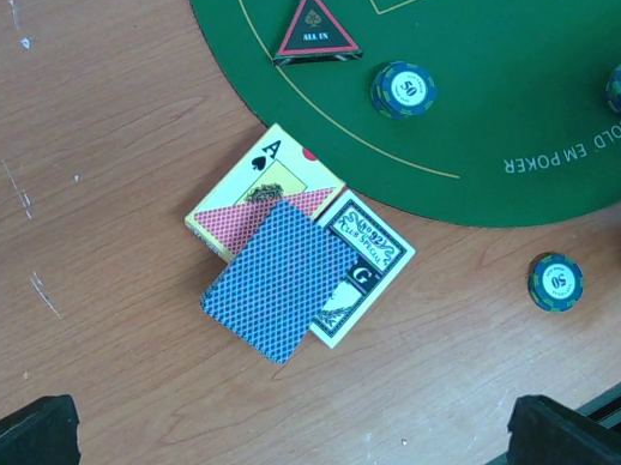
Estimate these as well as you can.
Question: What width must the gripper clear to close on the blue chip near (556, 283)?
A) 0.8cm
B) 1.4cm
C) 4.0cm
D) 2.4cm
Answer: C

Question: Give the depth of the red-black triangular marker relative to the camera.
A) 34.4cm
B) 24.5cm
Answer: A

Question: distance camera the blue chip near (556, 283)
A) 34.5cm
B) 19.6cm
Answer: A

